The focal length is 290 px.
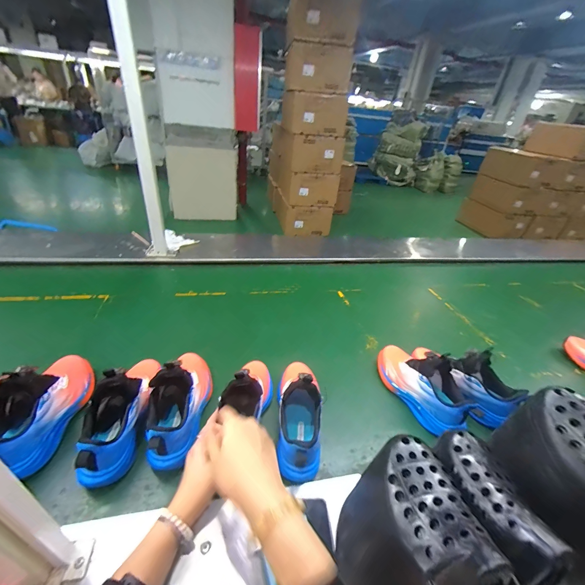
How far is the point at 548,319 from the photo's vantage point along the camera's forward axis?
1017 mm

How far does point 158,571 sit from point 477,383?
642 mm

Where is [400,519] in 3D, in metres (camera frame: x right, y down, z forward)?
(0.109, 0.229, 0.291)

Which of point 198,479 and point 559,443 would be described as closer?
point 559,443

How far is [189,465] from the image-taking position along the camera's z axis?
42.9cm

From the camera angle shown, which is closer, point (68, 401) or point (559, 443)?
point (559, 443)

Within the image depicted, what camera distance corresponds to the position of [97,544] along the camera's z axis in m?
0.396

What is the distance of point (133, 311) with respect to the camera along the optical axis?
87.3cm

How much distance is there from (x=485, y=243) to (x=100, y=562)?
90.10 inches

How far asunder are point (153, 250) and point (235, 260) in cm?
30.4

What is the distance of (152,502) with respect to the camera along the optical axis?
1.523ft

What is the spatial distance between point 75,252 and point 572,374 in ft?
5.214

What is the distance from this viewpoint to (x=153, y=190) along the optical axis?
97.3cm

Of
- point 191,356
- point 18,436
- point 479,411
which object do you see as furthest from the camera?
point 191,356

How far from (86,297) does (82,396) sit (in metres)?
0.393

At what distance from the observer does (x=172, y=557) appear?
1.229ft

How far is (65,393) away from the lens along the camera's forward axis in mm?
541

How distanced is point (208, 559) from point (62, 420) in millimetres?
363

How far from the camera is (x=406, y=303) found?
995 mm

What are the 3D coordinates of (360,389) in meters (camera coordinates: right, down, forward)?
(0.164, 0.233, 0.694)

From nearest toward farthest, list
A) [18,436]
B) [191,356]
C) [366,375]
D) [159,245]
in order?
[18,436]
[191,356]
[366,375]
[159,245]

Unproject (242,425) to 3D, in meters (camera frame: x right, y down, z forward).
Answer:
(-0.059, 0.155, 0.335)

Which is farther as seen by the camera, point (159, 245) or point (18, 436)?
point (159, 245)
